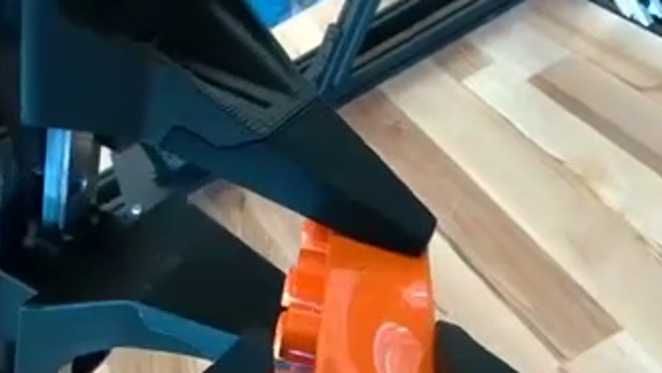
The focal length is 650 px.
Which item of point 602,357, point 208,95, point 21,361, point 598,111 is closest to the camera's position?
point 208,95

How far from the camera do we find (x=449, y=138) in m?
0.505

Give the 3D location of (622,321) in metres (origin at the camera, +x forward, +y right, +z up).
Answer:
(0.357, 0.157, -0.073)

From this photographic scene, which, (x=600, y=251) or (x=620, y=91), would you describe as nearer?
(x=600, y=251)

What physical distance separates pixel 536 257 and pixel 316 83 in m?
0.246

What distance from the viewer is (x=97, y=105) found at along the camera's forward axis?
0.425 ft

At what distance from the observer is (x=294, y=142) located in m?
0.129

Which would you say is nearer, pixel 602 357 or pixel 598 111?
pixel 602 357

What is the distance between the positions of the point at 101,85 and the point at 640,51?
18.47 inches

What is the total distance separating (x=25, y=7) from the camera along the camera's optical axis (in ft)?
0.376

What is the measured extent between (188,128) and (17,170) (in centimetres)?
4.0

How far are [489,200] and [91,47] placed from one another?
0.361m

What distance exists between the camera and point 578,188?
0.431m

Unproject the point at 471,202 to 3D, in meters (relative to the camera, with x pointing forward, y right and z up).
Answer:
(0.452, 0.095, -0.012)

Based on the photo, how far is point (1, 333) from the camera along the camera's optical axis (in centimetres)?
15.5

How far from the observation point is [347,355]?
9.4cm

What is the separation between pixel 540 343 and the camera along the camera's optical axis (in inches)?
14.30

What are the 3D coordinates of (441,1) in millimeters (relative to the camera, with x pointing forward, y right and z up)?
(614, 98, 165)

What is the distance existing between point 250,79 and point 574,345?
28.4 cm

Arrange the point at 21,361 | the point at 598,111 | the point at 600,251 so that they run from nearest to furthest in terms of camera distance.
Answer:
the point at 21,361 → the point at 600,251 → the point at 598,111

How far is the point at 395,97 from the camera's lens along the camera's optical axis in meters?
0.562
